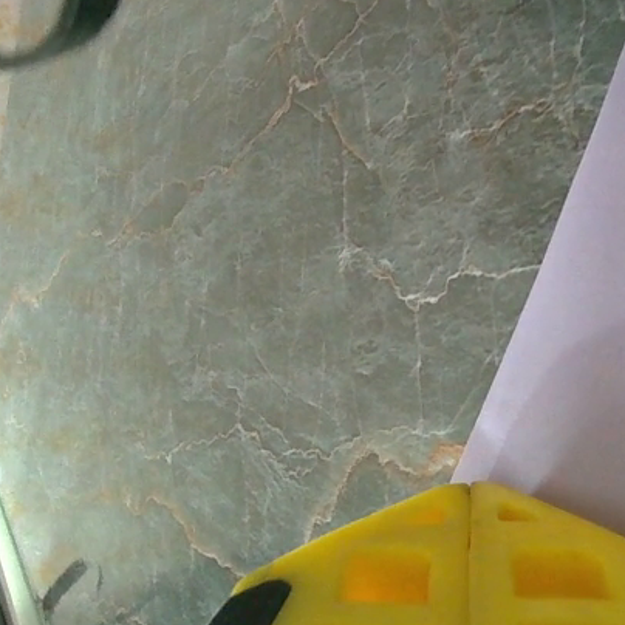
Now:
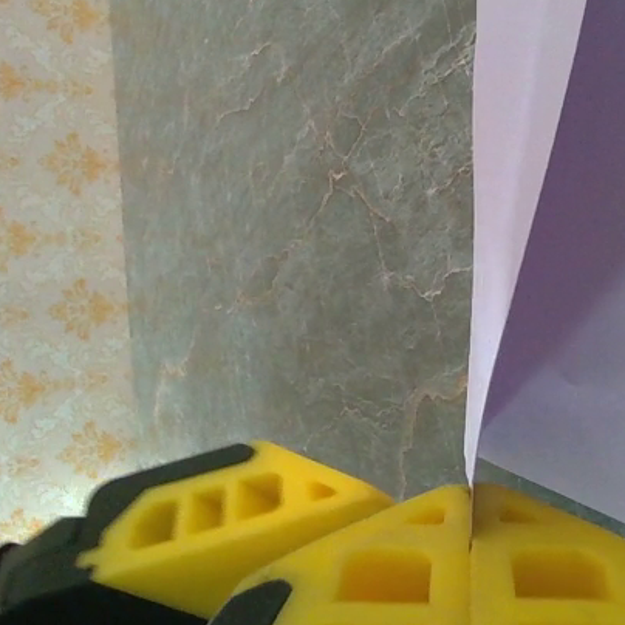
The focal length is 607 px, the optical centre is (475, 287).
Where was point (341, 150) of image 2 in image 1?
[316, 49]
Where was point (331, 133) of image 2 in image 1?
[307, 21]
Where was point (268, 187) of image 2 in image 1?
[196, 86]
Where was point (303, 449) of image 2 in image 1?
[166, 459]
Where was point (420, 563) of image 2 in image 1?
on the gripper
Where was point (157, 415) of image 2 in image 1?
out of view
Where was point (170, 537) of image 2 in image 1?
out of view
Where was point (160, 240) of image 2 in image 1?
[45, 131]
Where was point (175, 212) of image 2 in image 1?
[71, 99]
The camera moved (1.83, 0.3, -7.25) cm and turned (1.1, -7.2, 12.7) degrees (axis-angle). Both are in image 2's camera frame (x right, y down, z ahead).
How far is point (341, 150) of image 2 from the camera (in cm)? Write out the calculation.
Match in image 1: (316, 49)
Lens distortion: small
Without the rotation = (316, 49) rotated by (-1.1, 7.2, -12.7) degrees = (351, 100)
Disparity in y = 100 − 150 = -50 px
Pixels from centre = 100 − 287 = -187 px
Depth = (focal length × move down − pixels from centre × move ahead) / disparity = (607 × 0.3 − (-187) × (-7.25)) / (-50) = (182.1 − 1355.75) / (-50) = -1173.65 / (-50) = 23.5 cm
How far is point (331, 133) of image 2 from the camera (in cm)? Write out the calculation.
Match in image 1: (307, 21)
Lens distortion: small
Without the rotation = (307, 21) rotated by (-1.1, 7.2, -12.7) degrees = (337, 76)
Disparity in y = 76 − 133 = -57 px
Pixels from centre = 76 − 287 = -211 px
Depth = (focal length × move down − pixels from centre × move ahead) / disparity = (607 × 0.3 − (-211) × (-7.25)) / (-57) = (182.1 − 1529.75) / (-57) = -1347.65 / (-57) = 23.6 cm
